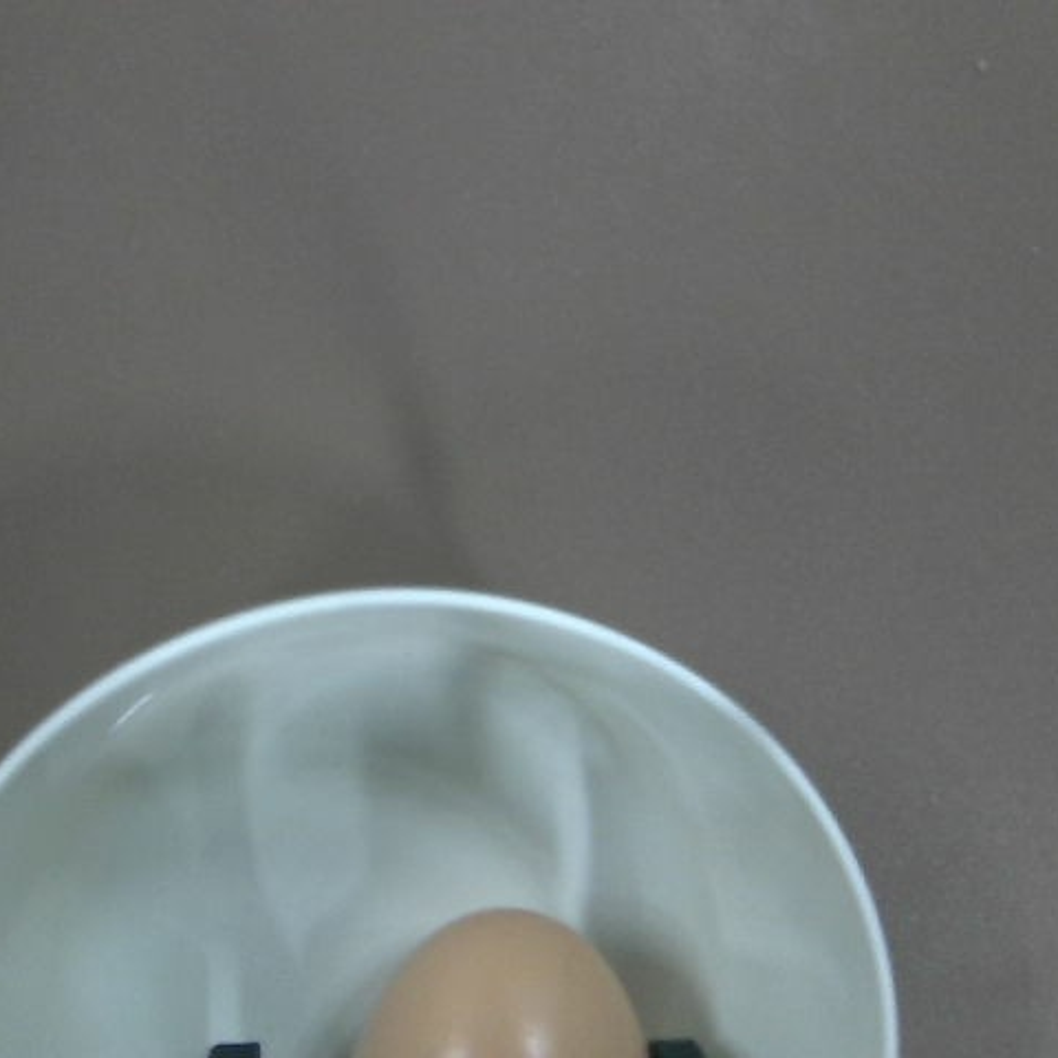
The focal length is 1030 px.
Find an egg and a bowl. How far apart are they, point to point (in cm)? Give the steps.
Egg: at (505, 981), depth ~ 14.5 cm
Bowl: at (208, 860), depth ~ 16.2 cm
Offset across the image ~ 4.6 cm
Depth offset = 16.2 - 14.5 = 1.7 cm
Total distance = sqrt(offset across the image**2 + depth offset**2) = sqrt(4.6**2 + 1.7**2) = 4.9 cm
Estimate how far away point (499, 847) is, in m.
0.164
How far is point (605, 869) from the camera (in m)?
0.163
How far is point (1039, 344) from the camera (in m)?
0.171
